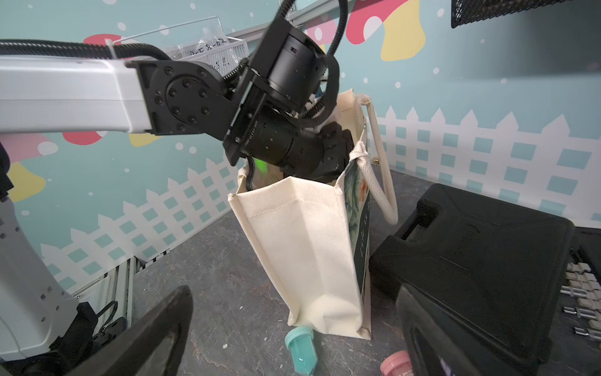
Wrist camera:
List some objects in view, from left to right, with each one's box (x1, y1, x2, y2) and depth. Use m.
1. white wire basket: [112, 16, 249, 76], 0.514 m
2. black plastic tool case: [370, 184, 574, 375], 0.277 m

